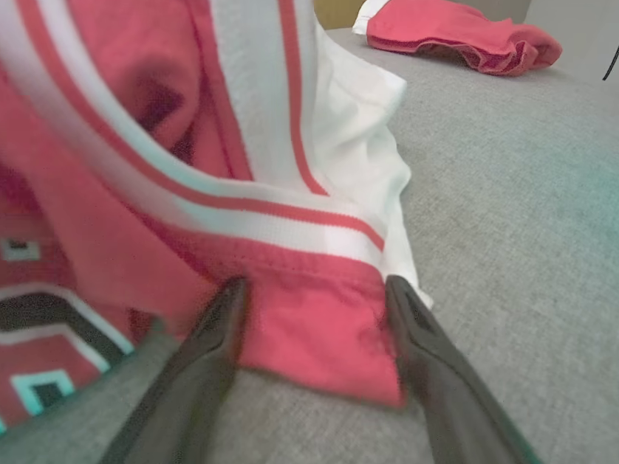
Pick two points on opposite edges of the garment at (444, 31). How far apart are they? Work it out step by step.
True size ~ 18.5 cm
Opposite edges: (359, 12), (557, 57)
Apparent size = sqrt((557 - 359)**2 + (57 - 12)**2) = 203 px
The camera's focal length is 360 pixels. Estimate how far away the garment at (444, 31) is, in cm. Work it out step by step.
Depth = focal length * true size / apparent size = 360 * 18.5 / 203 = 32.8 cm
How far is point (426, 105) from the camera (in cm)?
23.3
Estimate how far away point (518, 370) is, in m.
0.098
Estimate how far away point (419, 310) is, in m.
0.090
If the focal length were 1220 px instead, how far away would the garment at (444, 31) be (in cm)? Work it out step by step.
Depth = focal length * true size / apparent size = 1220 * 18.5 / 203 = 111.2 cm
